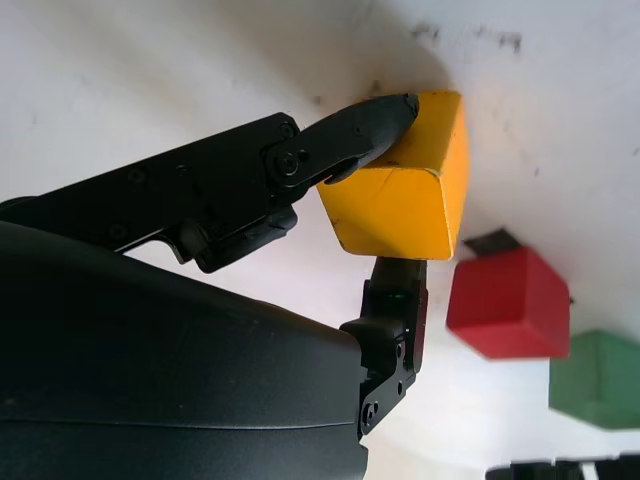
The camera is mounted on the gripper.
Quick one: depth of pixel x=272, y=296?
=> Depth: 399 mm.
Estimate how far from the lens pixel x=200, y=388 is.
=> It's roughly 60 mm from the lens.
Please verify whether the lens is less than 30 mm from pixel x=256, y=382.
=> no
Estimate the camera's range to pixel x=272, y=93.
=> That's 188 mm.
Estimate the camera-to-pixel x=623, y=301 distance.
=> Roughly 228 mm.
